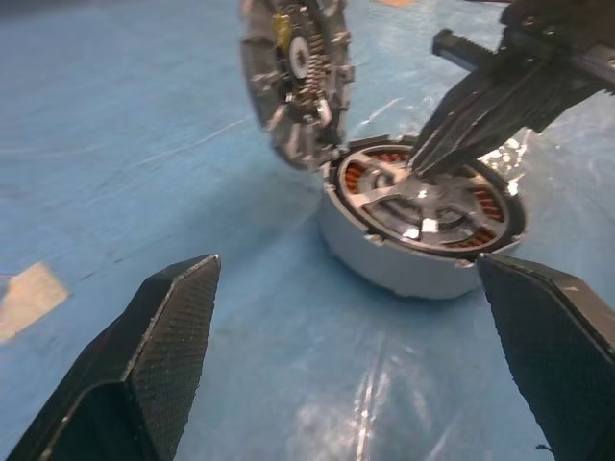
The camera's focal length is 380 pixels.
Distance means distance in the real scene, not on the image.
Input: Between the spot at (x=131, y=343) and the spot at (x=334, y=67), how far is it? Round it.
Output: 0.15 metres
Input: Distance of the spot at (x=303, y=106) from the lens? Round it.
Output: 0.16 metres
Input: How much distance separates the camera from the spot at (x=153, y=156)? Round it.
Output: 0.22 metres
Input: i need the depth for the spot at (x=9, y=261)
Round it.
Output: 0.16 metres
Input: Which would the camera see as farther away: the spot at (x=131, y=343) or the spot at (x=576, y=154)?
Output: the spot at (x=576, y=154)
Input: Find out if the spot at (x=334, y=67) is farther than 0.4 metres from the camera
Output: no
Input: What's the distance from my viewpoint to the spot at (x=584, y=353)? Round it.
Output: 0.06 metres
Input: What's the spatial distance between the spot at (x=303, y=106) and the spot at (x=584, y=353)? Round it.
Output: 0.13 metres
